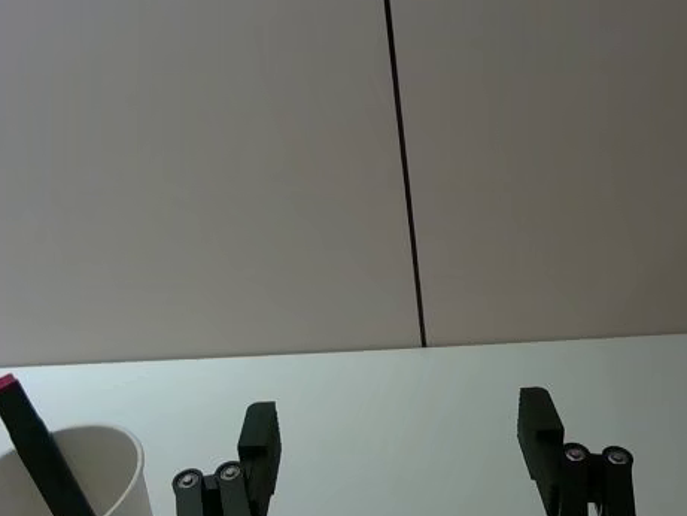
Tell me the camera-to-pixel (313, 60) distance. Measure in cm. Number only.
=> 43.6
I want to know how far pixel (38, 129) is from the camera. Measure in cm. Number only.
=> 49.2
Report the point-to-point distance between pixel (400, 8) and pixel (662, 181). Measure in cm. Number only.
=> 23.8
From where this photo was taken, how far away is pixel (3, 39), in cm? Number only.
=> 46.3
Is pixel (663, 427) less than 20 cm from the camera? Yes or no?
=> No.
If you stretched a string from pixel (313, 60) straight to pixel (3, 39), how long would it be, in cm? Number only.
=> 24.2
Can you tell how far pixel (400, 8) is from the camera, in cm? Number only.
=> 41.0
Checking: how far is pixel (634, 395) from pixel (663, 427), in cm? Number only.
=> 3.4
